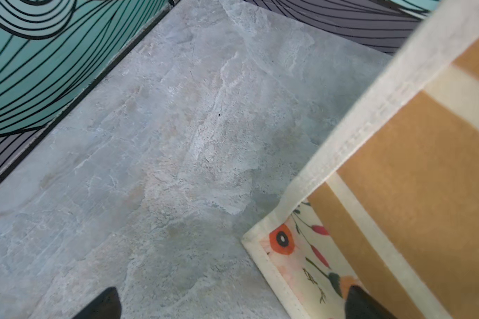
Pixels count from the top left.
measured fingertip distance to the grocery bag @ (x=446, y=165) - 0.085 meters
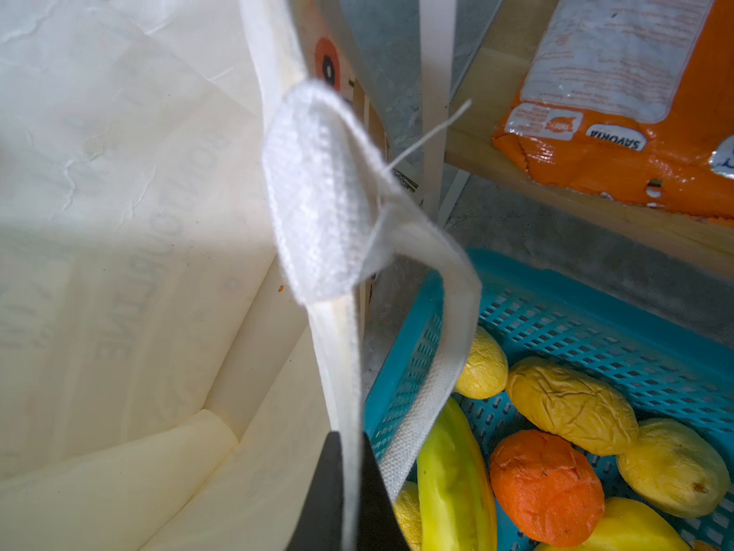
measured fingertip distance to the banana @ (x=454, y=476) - 0.151 meters
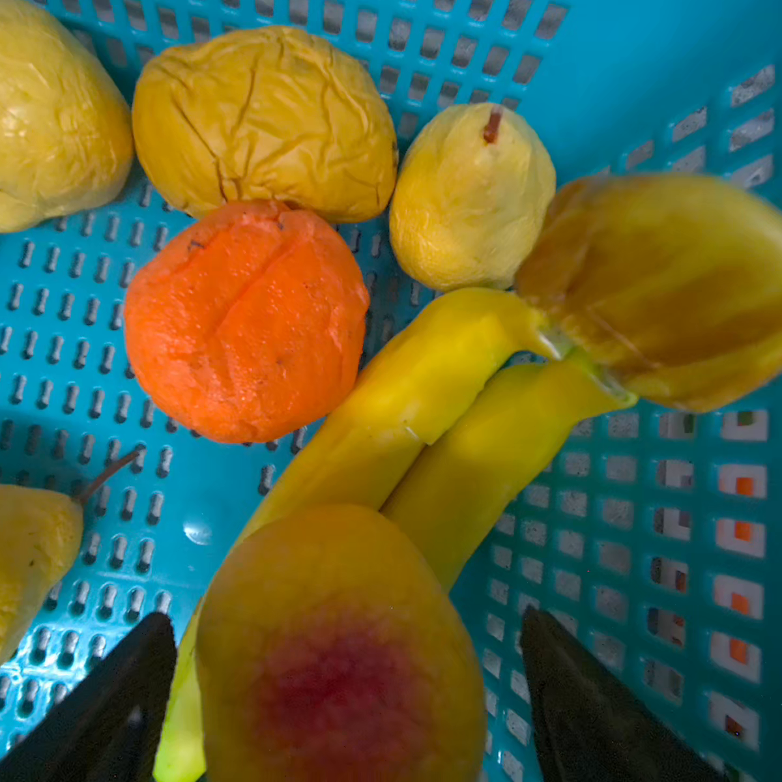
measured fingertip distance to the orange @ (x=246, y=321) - 0.071 meters
